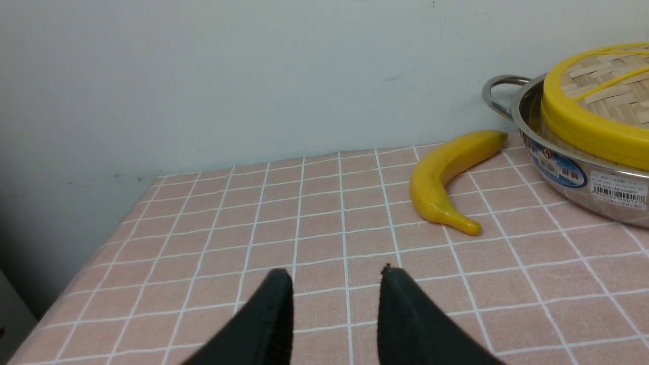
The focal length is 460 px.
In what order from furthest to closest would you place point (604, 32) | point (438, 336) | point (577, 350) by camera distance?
1. point (604, 32)
2. point (577, 350)
3. point (438, 336)

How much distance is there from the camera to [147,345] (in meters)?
0.342

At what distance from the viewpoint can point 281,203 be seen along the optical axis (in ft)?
1.560

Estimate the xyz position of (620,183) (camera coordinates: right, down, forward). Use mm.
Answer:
(219, -3, 343)

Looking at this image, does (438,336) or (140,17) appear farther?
(140,17)

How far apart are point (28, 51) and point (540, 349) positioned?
1.953 feet

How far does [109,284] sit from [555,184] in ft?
1.321

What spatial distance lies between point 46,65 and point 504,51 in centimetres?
52.7

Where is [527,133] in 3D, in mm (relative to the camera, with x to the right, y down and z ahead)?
(177, -49, 407)

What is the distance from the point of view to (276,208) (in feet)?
1.540

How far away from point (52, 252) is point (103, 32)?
1.187 feet

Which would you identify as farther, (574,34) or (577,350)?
(574,34)

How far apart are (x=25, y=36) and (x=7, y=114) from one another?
11.1cm

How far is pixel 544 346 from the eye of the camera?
0.292m

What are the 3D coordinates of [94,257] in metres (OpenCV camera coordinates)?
(-0.226, 0.068, 0.448)

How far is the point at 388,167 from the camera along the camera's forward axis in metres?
0.507

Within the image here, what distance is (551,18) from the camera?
0.496 m

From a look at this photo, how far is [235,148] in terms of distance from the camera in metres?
0.591

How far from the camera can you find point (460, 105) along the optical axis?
1.804ft

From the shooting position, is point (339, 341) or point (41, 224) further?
point (41, 224)

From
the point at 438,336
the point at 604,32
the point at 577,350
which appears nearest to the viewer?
the point at 438,336

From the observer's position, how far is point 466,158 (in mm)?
481

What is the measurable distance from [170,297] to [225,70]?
0.906 feet
